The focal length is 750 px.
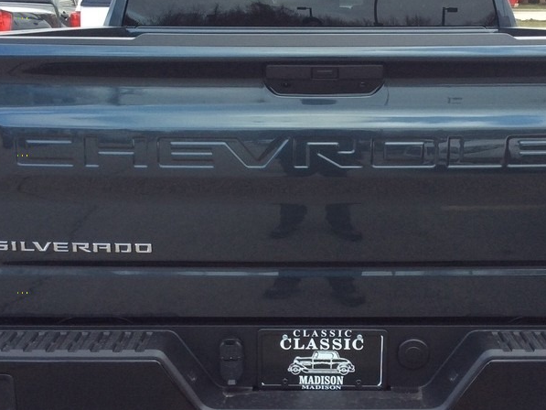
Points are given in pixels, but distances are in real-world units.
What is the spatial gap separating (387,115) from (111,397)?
114cm

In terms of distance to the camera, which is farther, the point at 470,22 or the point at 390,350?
the point at 470,22

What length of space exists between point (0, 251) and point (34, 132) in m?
0.37

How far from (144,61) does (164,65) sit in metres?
0.06

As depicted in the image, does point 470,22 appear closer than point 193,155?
No

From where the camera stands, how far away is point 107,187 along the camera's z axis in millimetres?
2131

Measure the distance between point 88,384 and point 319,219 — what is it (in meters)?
0.83

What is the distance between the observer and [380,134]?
6.78 feet

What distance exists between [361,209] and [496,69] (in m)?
0.54

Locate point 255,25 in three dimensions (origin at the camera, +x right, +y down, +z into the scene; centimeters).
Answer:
(-8, -87, 363)

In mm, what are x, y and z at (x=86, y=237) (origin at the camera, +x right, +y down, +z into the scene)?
(-534, 92, 2180)

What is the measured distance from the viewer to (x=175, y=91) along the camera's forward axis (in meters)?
2.09

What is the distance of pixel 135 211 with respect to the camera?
2.15 metres

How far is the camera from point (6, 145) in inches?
83.1

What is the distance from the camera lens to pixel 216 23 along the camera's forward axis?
3606mm

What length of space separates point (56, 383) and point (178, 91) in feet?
3.00

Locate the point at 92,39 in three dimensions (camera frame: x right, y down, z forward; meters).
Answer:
(-0.50, -0.46, 2.12)

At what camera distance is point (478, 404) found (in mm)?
2189

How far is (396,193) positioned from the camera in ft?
6.91

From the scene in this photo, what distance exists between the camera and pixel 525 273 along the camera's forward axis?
217cm
